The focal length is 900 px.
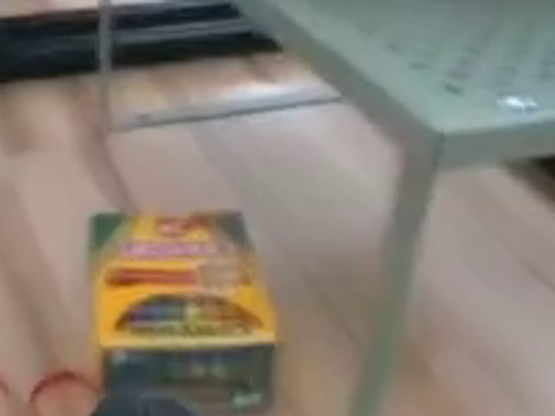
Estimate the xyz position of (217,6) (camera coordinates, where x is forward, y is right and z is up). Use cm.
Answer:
(70.2, -4.9, 15.2)

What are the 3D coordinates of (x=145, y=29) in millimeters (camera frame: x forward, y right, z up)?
(662, -98, 130)

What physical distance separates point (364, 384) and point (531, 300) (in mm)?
179

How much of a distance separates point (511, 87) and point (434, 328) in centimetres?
17.5

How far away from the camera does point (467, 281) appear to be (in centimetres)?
46.3

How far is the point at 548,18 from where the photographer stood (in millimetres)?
329

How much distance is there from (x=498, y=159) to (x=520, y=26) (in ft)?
0.25

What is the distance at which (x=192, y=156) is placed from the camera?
54.1cm

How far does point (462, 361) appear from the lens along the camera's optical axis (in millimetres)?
411

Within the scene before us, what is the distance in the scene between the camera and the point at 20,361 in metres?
0.37

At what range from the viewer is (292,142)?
57.1cm

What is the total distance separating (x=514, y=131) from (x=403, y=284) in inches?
2.07

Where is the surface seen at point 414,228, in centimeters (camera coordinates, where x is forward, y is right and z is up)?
(27.1, 3.7, -0.6)

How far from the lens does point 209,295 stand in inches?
15.15

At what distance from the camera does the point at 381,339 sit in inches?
11.47

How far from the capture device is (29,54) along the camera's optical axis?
0.61m

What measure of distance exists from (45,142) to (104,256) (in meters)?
0.17
